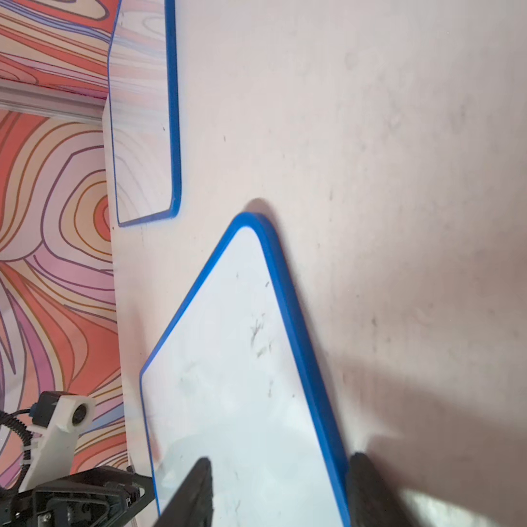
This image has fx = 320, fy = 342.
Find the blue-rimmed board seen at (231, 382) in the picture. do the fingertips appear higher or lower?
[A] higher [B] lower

[B] lower

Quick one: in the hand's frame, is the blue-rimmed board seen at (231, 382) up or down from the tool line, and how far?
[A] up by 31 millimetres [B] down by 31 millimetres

[B] down by 31 millimetres

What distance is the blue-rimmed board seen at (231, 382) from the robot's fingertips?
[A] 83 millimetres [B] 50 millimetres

[A] 83 millimetres

